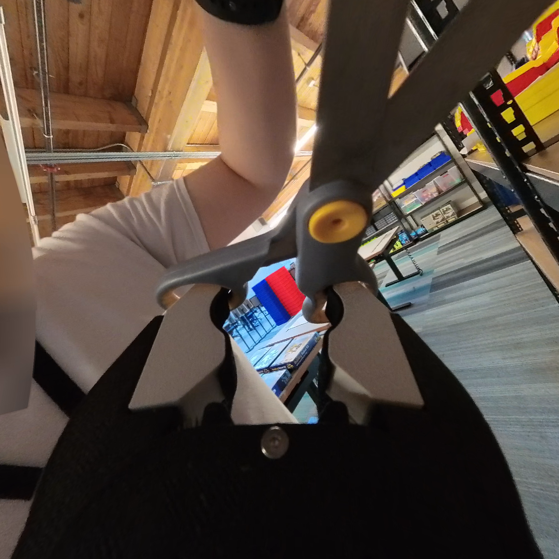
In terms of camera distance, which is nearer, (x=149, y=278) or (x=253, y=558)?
(x=253, y=558)

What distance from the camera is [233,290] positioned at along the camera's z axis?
0.358ft

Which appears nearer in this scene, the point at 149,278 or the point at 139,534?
the point at 139,534

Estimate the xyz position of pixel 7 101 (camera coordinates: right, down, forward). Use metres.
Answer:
(-1.145, -0.751, 0.988)

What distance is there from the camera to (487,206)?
4.532m

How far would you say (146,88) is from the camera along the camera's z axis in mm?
2160

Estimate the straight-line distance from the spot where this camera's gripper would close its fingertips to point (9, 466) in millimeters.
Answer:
227

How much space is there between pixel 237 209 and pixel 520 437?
1614 mm

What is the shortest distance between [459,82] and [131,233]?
1.068ft

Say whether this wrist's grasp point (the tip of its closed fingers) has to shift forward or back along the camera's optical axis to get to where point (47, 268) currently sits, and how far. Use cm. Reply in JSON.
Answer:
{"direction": "forward", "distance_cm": 8.5}

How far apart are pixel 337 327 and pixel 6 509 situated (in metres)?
0.246

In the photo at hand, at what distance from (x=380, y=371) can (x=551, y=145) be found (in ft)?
1.705

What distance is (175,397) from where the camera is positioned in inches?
2.46

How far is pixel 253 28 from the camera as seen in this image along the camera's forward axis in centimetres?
16.7

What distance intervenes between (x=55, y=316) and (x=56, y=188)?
360.1cm

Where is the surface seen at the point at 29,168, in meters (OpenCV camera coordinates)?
(-2.226, -0.988, 2.087)

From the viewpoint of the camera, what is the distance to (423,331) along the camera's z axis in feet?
7.314

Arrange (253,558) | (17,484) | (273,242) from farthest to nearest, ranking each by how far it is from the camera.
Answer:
(17,484)
(273,242)
(253,558)

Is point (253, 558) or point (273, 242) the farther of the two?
point (273, 242)

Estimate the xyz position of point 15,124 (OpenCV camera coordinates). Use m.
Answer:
(-1.201, -0.705, 1.067)

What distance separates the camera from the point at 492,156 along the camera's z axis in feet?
1.411

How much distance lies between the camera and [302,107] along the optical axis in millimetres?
4267

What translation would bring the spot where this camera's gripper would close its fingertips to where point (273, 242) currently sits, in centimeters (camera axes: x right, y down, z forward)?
(-0.1, -0.1, -6.3)

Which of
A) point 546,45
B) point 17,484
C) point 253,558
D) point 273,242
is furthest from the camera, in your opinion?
point 546,45

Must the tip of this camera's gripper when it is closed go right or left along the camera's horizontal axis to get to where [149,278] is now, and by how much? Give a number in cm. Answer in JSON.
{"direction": "left", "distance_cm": 15.2}

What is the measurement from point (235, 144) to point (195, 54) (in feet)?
7.408

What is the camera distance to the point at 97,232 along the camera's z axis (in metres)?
0.280
